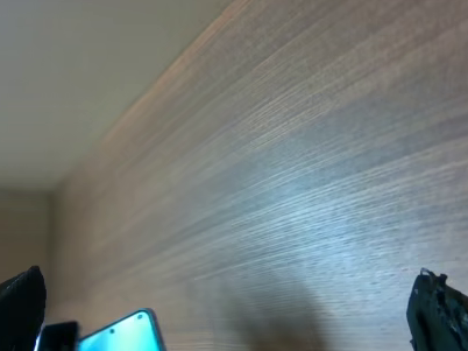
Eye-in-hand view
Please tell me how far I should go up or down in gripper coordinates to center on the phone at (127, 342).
Down: 15.9 cm
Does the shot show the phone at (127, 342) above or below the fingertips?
Below
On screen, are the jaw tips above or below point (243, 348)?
Above
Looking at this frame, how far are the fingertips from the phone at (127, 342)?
Around 20.7 cm
